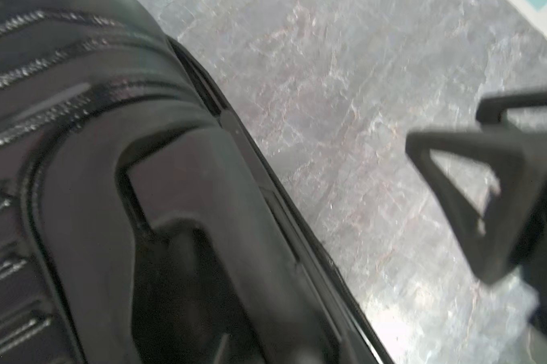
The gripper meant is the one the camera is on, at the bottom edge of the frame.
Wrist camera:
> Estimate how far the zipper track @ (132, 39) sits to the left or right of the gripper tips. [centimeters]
Left 5.9 cm.
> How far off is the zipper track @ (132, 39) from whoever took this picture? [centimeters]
10.9 cm.
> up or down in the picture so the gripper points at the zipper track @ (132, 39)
Up.
